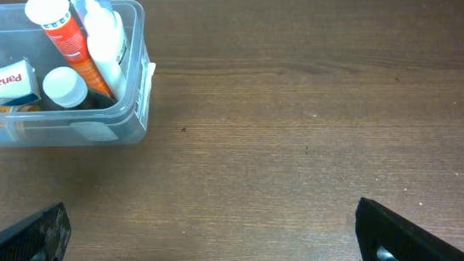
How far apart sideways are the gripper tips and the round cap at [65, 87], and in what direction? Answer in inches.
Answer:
About 4.4 in left, I think.
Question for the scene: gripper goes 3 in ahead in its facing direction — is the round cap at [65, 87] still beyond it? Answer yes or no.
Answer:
Yes.
